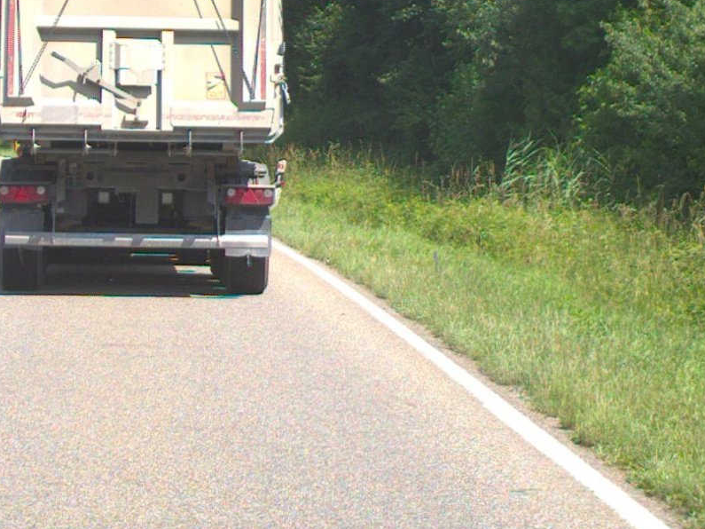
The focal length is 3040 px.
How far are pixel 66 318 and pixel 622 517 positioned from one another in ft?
39.3

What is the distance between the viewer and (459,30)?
6209 centimetres

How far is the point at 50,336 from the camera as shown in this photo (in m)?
21.7

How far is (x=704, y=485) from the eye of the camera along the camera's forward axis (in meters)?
13.0

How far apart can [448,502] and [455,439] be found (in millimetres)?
2642

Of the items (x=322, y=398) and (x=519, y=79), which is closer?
(x=322, y=398)

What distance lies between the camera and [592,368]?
1754 centimetres

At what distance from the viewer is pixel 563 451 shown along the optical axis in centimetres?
1474

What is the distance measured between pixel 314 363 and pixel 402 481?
6661 millimetres

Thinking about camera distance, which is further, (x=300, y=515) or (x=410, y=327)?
(x=410, y=327)

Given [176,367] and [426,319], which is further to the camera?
[426,319]

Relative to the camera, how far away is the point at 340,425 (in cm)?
1573

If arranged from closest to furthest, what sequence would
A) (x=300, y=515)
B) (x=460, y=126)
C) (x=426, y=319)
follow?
(x=300, y=515) → (x=426, y=319) → (x=460, y=126)

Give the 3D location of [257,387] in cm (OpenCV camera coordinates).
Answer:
(-56, 72, 1801)

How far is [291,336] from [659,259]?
8.18 m

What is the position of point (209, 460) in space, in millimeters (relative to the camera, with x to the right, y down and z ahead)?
(-657, 895, 14000)

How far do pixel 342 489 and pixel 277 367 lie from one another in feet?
20.9

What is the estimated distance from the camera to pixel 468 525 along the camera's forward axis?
39.4 ft

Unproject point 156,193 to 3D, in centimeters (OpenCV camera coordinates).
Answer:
(-171, -62, 2644)

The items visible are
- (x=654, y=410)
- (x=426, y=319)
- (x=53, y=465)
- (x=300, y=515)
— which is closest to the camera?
(x=300, y=515)

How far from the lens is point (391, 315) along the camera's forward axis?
25121 mm

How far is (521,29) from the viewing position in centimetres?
5163

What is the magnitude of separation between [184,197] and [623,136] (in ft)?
60.4
